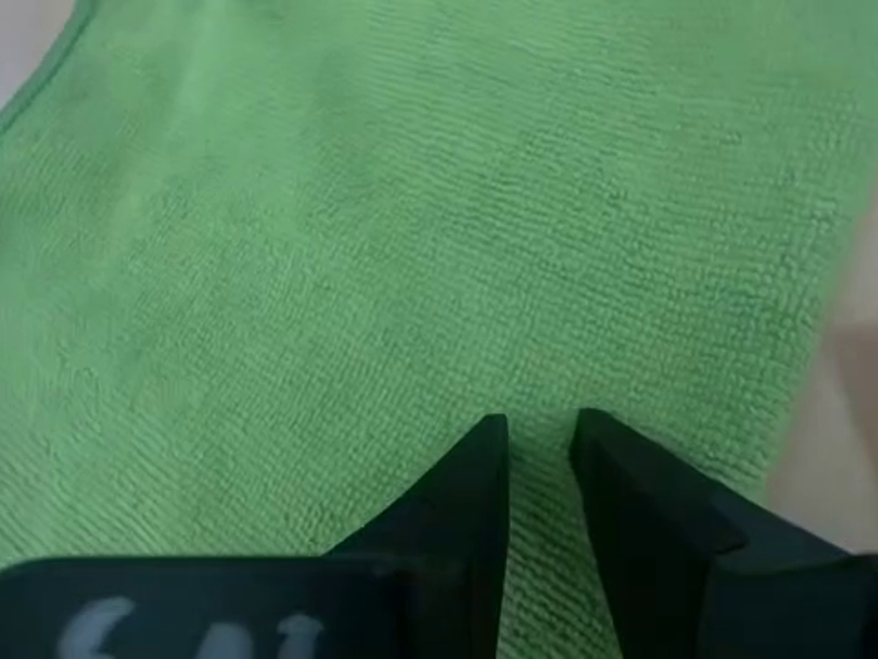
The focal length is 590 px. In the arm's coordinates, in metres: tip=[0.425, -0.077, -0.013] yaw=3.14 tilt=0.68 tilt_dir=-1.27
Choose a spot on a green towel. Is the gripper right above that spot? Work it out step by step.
Green towel: pixel (535, 348)
Where the gripper would land: (541, 439)
Gap right in the picture ≈ -0.001 m
Gap up in the picture ≈ 0.017 m
Picture right, in the arm's axes = (cos(yaw), sin(yaw)) = (cos(3.14), sin(3.14)) = (-1.000, 0.002)
Picture up, in the arm's axes = (-sin(yaw), cos(yaw)) = (-0.002, -1.000)
Move = gap right × picture right + gap up × picture up = -0.001 × (-1.000, 0.002) + 0.017 × (-0.002, -1.000) = (0.001, -0.017) m
Goal = tip + move = (0.425, -0.077) + (0.001, -0.017) = (0.426, -0.094) m
Length of the move = √(0.001² + (-0.017)²) = 0.017 m
Lined up (within 0.02 m)? 0.017 < 0.02, so yes
